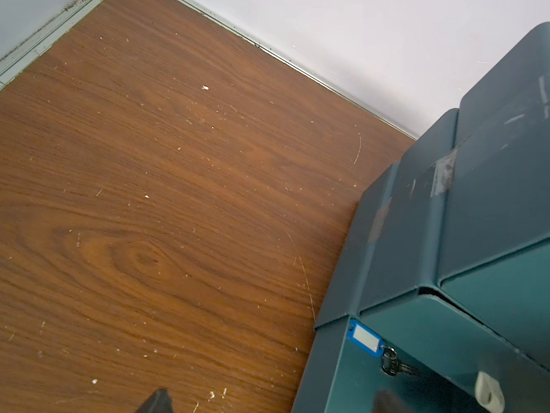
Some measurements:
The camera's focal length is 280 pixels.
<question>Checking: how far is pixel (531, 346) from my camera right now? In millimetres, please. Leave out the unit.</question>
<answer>155</answer>
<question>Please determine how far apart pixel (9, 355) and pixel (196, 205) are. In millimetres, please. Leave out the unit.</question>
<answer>185</answer>
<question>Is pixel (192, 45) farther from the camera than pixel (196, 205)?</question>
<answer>Yes.</answer>
